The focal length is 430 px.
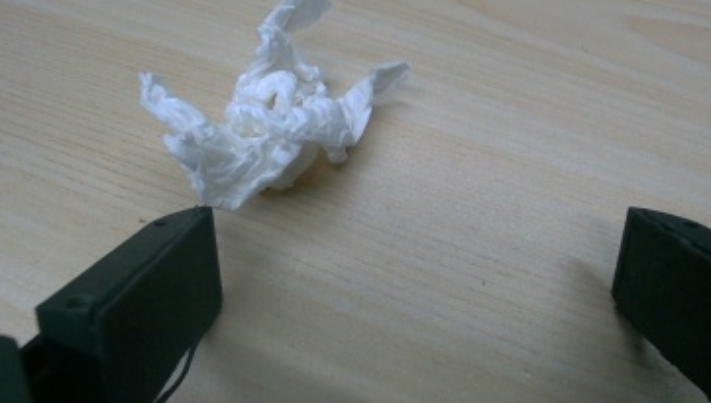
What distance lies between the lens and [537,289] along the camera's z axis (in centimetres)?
9.8

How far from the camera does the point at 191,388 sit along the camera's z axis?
93 mm

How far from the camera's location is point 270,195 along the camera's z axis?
0.113 metres

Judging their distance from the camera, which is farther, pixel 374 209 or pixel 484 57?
pixel 484 57

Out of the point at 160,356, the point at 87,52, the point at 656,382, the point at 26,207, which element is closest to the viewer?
the point at 160,356

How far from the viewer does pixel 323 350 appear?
9.5cm

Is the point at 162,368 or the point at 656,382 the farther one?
the point at 656,382

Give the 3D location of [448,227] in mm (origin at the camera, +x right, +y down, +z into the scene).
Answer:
(24, 6, 106)

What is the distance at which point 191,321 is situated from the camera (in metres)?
0.076

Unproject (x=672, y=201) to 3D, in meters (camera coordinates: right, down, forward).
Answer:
(0.083, 0.000, 0.107)

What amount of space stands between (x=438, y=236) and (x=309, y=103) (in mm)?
45

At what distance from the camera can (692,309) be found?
0.065 m

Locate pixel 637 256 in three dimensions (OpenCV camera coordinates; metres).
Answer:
(0.052, 0.010, 0.076)

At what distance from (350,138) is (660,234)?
0.219 feet

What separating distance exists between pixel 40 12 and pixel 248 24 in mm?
72

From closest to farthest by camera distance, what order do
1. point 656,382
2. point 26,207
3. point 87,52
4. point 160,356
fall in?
point 160,356
point 656,382
point 26,207
point 87,52

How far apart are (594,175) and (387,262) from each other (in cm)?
6.1

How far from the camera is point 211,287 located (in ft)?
0.268

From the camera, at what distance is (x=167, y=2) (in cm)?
14.8

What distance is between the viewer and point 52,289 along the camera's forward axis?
10.5 cm

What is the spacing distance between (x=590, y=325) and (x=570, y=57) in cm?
8.3

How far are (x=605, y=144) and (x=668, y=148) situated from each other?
17 mm

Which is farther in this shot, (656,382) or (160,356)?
(656,382)
